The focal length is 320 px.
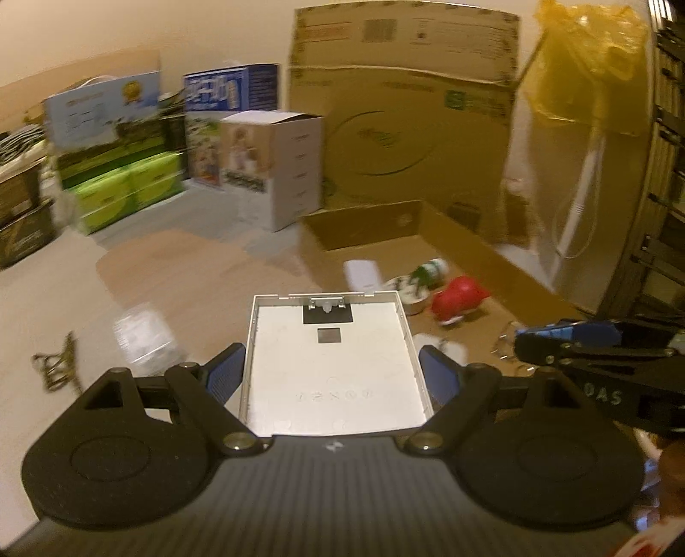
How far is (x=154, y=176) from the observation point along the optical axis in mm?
590

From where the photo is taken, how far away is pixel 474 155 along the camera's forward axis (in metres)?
0.42

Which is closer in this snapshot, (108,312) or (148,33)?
(108,312)

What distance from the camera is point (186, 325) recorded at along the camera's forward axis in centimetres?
33.2

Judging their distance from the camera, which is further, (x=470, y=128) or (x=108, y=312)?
(x=470, y=128)

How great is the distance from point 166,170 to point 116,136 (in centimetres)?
14.6

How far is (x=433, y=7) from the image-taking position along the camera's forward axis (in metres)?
0.34

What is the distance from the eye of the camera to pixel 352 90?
1.527ft

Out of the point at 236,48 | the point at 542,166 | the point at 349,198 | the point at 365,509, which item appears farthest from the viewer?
the point at 236,48

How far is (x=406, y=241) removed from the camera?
1.681 ft

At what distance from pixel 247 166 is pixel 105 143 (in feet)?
1.16

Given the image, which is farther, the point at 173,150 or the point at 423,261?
the point at 173,150

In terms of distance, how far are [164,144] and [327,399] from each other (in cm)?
73.5

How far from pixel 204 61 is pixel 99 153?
3.997 feet

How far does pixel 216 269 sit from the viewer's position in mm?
426

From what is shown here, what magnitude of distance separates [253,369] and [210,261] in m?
0.33

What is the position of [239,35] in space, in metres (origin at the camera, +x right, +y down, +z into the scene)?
(-0.452, -1.135, 1.175)

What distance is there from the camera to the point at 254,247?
1.577ft

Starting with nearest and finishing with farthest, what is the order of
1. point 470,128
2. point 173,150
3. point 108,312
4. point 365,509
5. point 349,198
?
point 365,509
point 108,312
point 470,128
point 349,198
point 173,150

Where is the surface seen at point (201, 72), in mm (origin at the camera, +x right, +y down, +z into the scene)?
(-283, -426, 541)

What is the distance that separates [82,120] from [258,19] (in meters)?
1.09

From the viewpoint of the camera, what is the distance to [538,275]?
0.47 metres

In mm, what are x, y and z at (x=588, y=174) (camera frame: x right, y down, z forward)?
(703, -269, 640)
